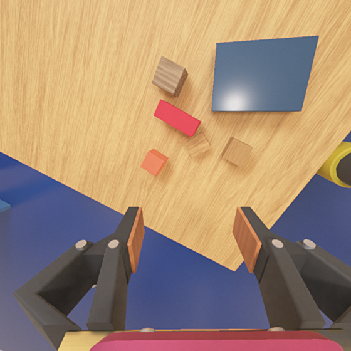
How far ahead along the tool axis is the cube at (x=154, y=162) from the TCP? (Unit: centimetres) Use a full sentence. Looking down the gripper's axis, the fingertips are behind the cube at (x=154, y=162) by 28.1cm.
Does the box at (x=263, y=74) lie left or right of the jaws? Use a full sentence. The side of the gripper that the box at (x=263, y=74) is on is the right.
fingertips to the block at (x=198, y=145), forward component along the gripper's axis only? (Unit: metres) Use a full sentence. The along-axis distance from the fingertips to the block at (x=198, y=145) works out to 0.288m.
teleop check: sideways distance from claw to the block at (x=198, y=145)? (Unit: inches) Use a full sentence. To be in line with the block at (x=198, y=145), the fingertips should slide 1.7in right.
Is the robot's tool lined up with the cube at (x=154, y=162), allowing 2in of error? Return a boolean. false
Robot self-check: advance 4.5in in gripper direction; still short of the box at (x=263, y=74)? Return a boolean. true
